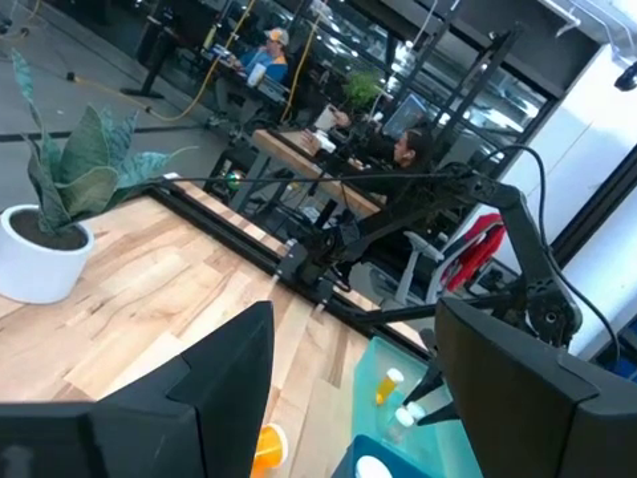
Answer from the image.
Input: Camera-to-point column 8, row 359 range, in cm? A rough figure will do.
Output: 41 centimetres
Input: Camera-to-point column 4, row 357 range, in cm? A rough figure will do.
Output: 41 centimetres
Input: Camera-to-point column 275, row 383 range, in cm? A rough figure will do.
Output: 61 centimetres
